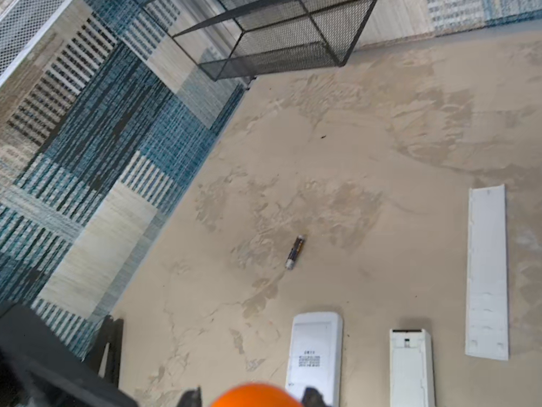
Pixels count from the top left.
**If the long white cover strip were slid straight up to the top edge of the photo, would it still be in the right half?**
yes

**After turning this image 90 degrees to the left, is the long white cover strip in the bottom or top half?**
top

